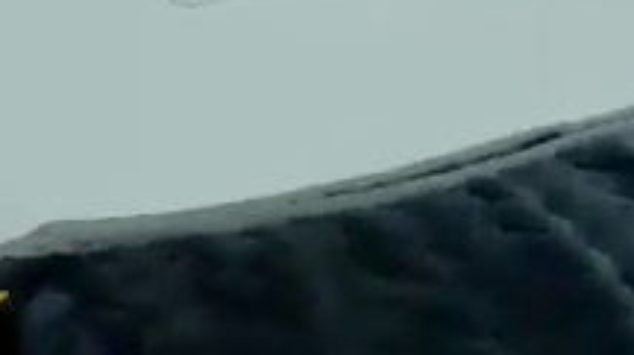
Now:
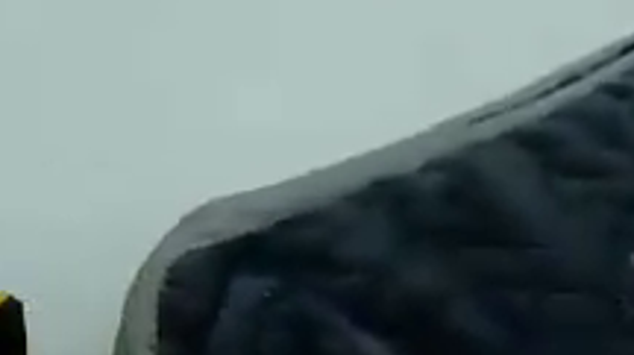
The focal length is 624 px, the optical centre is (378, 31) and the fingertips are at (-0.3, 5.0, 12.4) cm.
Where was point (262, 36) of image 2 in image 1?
[184, 90]
